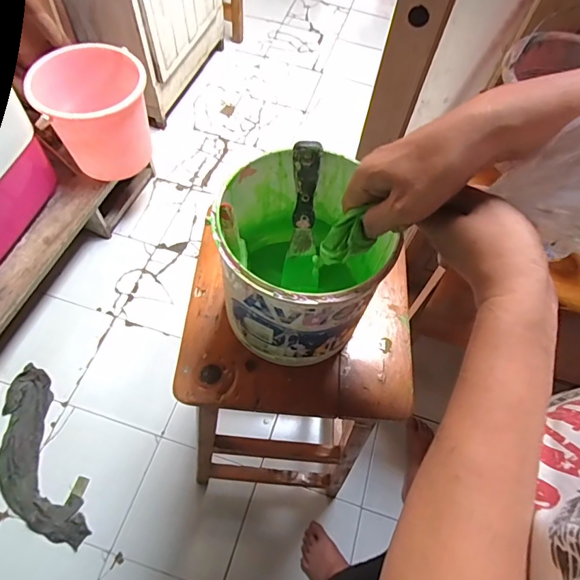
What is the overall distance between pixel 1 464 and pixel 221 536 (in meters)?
0.647

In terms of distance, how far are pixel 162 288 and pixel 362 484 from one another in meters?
0.908

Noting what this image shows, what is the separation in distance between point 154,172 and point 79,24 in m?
0.573

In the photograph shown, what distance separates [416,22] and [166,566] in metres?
1.386

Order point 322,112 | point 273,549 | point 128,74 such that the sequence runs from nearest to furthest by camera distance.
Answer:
point 273,549 → point 128,74 → point 322,112

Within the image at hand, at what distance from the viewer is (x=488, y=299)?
28.1 cm

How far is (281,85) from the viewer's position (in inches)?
84.51

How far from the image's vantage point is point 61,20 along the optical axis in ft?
4.493

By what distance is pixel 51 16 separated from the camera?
4.300 feet

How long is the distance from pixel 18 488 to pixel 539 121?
4.634ft

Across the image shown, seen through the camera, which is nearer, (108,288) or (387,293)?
(387,293)

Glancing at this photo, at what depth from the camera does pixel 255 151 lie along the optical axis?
1898 mm

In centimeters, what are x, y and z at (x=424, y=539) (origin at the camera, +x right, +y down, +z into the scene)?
(7.7, 14.4, 24.8)

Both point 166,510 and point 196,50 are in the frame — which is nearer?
point 166,510

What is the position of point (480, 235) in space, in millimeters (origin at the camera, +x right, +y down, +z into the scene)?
(127, -36, 288)

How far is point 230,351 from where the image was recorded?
529 millimetres

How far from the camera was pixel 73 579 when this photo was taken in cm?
106.7

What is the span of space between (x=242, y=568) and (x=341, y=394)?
2.837ft

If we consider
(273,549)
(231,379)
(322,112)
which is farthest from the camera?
(322,112)

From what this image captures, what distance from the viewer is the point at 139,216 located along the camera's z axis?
1673 mm

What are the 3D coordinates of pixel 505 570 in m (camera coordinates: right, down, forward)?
(0.118, 0.153, 0.235)

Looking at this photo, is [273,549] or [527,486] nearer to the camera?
[527,486]

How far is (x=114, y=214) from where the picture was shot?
1.582 metres
